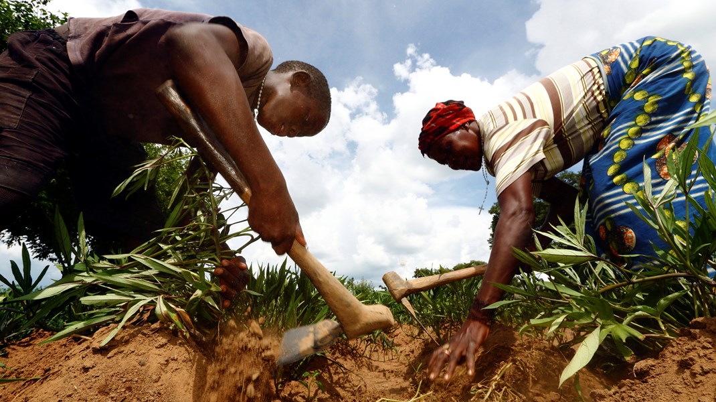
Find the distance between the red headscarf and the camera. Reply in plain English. It's 136.7 centimeters away.
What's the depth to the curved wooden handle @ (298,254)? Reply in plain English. 92.3 centimeters.
